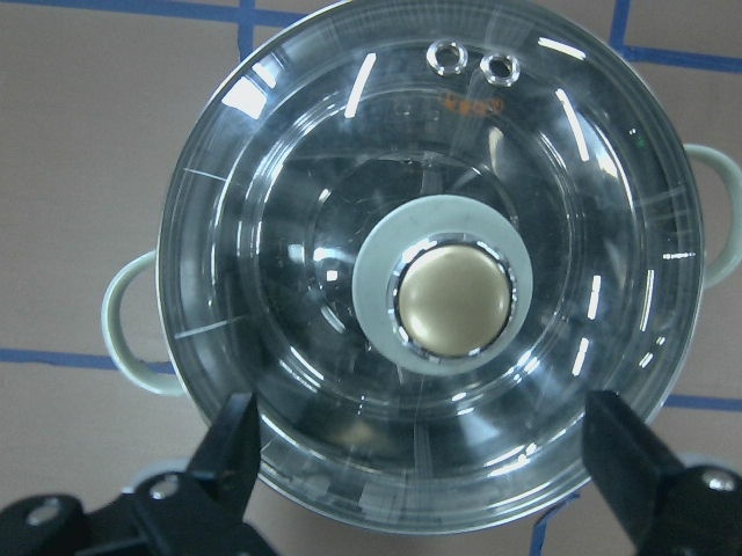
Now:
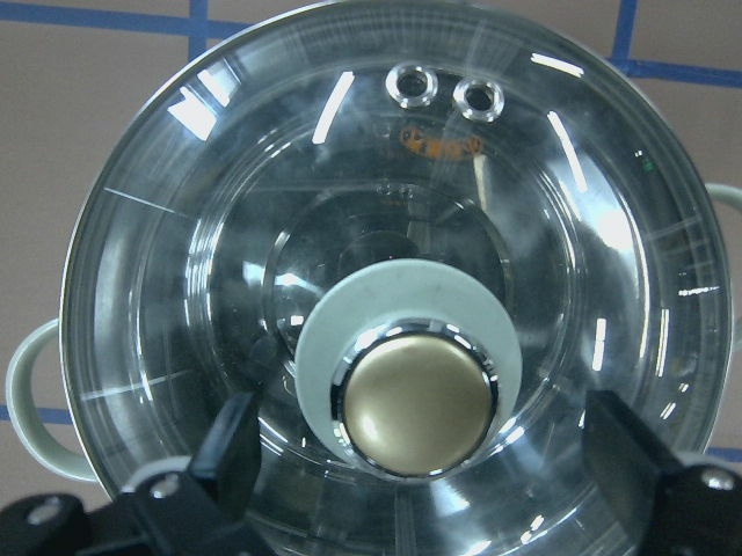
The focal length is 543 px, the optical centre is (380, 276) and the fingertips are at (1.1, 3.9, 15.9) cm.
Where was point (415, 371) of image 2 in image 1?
[453, 272]
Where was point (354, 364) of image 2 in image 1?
[402, 274]
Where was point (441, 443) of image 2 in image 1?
[473, 329]
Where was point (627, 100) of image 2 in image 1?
[623, 76]
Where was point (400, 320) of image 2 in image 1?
[439, 234]
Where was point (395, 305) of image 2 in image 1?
[434, 227]
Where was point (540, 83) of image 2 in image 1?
[548, 59]
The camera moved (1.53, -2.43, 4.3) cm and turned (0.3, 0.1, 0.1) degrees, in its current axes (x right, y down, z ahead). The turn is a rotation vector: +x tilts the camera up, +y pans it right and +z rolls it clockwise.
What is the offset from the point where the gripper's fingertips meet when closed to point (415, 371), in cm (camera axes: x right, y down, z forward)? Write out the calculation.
In image 1: (453, 272)
Lens distortion: small
With the camera's turn undone = (453, 272) rotated by (-0.3, -0.1, -0.1) degrees = (452, 275)
Parallax in y = 275 - 371 = -96 px
Pixels from centre = 275 - 276 = -1 px
Depth = (focal length * move down - pixels from centre * move ahead) / parallax = (543 * (-2.43) - (-1) * 4.3) / (-96) = (-1319.49 - (-4.3)) / (-96) = -1315.19 / (-96) = 13.7 cm
Right of the camera = (x - centre x) * depth / focal length = (415 - 380) * 13.7 / 543 = 0.9 cm
Down from the camera = (y - centre y) * depth / focal length = (371 - 276) * 13.7 / 543 = 2.4 cm
Offset = (right, down, depth) - fingertips = (0.9, 2.4, 13.7) - (1.1, 3.9, 15.9) = (-0.2, -1.5, -2.2) cm
Would the fingertips close on that exact spot? no
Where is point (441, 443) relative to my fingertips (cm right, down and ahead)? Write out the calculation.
In image 1: (473, 329)
Lens distortion: small
With the camera's turn undone = (473, 329) rotated by (-0.3, -0.1, -0.1) degrees = (472, 332)
Parallax in y = 332 - 443 = -111 px
Pixels from centre = 332 - 276 = 56 px
Depth = (focal length * move down - pixels from centre * move ahead) / parallax = (543 * (-2.43) - 56 * 4.3) / (-111) = (-1319.49 - 240.8) / (-111) = -1560.29 / (-111) = 14.1 cm
Right of the camera = (x - centre x) * depth / focal length = (441 - 380) * 14.1 / 543 = 1.6 cm
Down from the camera = (y - centre y) * depth / focal length = (443 - 276) * 14.1 / 543 = 4.3 cm
Offset = (right, down, depth) - fingertips = (1.6, 4.3, 14.1) - (1.1, 3.9, 15.9) = (0.5, 0.4, -1.8) cm
Would the fingertips close on that exact spot? yes
